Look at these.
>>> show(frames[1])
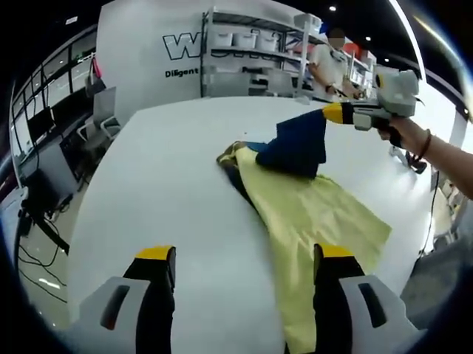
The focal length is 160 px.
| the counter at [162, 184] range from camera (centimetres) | 28.8 |
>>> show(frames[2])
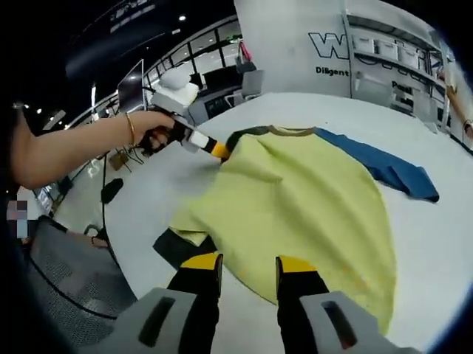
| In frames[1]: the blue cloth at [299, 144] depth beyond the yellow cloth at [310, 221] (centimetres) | 3.9 |
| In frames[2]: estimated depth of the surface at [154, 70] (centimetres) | 363.5 |
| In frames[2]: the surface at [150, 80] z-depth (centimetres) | 402.0 |
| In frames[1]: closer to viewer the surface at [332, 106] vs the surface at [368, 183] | surface at [332, 106] |
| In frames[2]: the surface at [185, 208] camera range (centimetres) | 23.4 |
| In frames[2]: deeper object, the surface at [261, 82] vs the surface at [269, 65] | surface at [269, 65] |
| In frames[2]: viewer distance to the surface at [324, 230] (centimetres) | 16.3 |
